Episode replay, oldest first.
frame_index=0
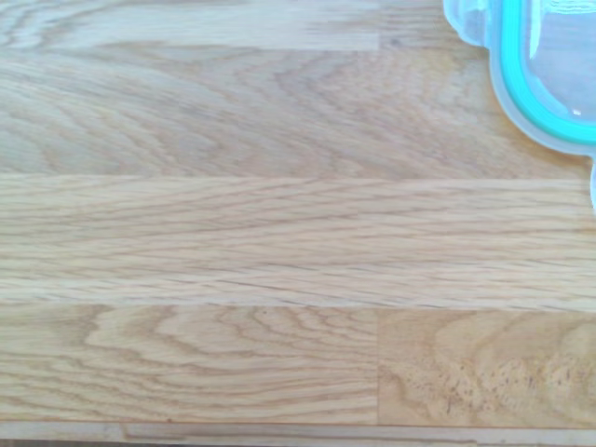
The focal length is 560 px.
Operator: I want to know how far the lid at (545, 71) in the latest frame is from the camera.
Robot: 219 millimetres
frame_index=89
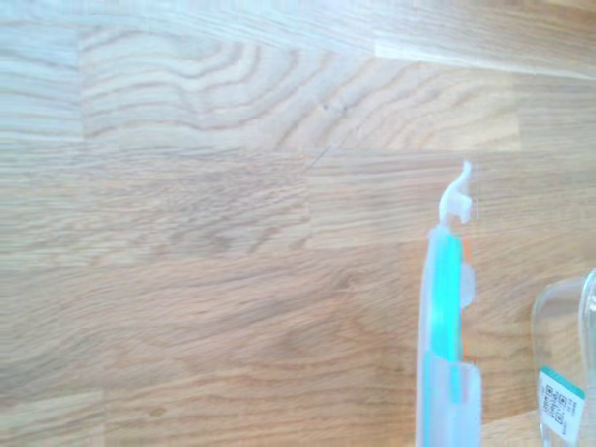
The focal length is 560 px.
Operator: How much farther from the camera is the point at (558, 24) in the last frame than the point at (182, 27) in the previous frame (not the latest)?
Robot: 151 millimetres
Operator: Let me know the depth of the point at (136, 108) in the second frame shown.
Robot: 243 millimetres
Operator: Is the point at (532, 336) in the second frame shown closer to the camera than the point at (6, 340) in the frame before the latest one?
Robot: no
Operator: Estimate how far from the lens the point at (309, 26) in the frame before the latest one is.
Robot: 222 millimetres
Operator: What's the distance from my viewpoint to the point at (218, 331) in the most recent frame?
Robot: 248 millimetres
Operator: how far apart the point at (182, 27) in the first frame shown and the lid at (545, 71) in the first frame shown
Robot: 143 millimetres
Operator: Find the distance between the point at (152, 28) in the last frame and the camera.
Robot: 250 millimetres
